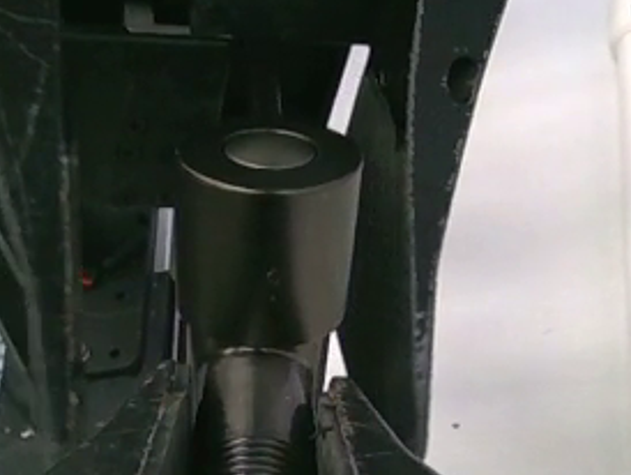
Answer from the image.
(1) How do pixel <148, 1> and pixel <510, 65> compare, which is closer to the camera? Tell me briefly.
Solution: Closer: pixel <148, 1>
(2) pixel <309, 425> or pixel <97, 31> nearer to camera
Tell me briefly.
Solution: Looks like pixel <309, 425>.
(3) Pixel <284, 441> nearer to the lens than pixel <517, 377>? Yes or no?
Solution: Yes.
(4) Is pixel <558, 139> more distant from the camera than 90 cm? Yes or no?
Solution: No.
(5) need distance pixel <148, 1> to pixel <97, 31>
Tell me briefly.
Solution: Close to 1.4 cm.
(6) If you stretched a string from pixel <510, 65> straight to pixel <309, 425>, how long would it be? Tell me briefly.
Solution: Roughly 47.4 cm in a straight line.
